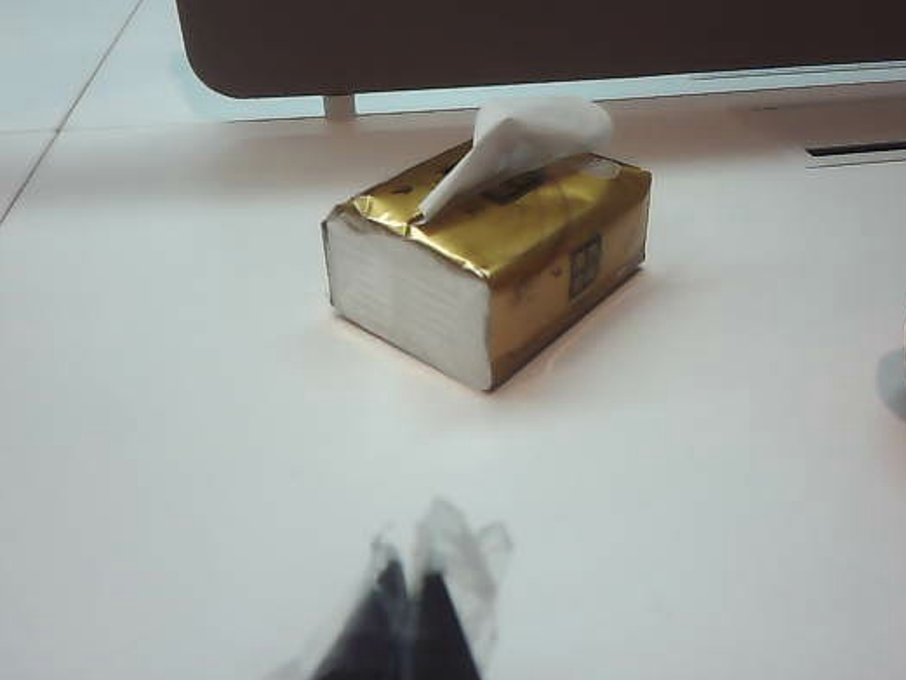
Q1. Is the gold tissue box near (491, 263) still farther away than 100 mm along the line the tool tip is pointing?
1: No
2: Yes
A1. 2

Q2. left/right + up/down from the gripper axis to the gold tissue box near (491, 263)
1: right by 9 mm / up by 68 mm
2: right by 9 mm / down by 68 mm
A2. 2

